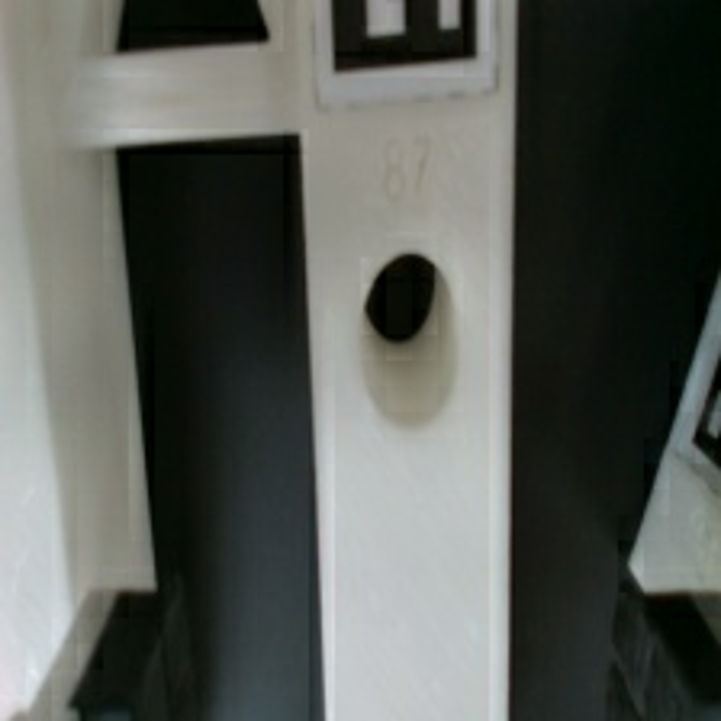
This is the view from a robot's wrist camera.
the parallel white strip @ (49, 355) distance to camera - 7.8 cm.
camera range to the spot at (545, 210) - 10.3 cm.
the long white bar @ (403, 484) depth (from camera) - 7.9 cm.
